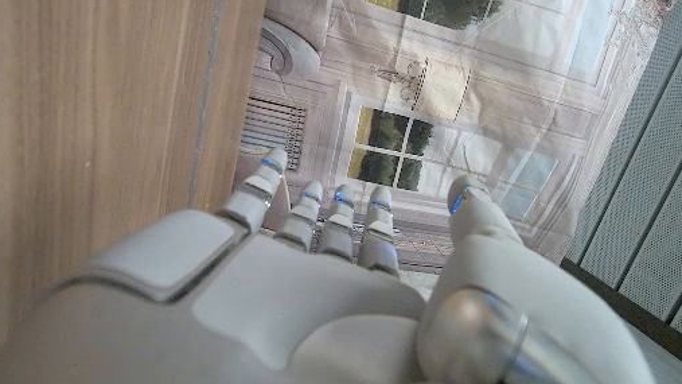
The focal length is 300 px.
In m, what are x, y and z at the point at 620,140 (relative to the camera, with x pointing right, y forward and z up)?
(1.342, 1.369, 0.227)

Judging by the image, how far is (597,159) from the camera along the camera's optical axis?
72.1 centimetres

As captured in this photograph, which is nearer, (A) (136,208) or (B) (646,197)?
(A) (136,208)

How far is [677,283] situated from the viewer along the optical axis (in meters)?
1.07

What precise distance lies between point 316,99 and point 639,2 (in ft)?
2.44

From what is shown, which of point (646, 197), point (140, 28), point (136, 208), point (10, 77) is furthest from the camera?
point (646, 197)

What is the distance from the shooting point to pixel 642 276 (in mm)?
1179

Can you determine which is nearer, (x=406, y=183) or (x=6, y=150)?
(x=6, y=150)

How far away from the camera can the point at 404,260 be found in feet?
2.64

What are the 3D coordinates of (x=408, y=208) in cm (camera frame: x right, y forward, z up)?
(17.8, 77.8, -3.9)

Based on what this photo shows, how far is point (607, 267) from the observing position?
1310 mm

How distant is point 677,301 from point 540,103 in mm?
1054

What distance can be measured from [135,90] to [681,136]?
5.900 ft

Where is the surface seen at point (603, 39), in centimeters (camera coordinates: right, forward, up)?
(57.9, 62.8, 31.0)

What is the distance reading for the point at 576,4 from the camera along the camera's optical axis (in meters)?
0.59

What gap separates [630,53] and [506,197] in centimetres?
40.2

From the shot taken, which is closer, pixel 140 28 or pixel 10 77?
pixel 10 77

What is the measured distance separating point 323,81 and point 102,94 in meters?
0.50

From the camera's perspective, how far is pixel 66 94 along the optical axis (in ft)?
0.58

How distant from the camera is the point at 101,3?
0.610 ft

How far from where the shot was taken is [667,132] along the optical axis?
1.20 m

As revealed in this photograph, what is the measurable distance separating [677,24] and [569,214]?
48.91 inches

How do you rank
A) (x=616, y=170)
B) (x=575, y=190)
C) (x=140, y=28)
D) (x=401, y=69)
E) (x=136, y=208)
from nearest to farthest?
1. (x=140, y=28)
2. (x=136, y=208)
3. (x=401, y=69)
4. (x=575, y=190)
5. (x=616, y=170)
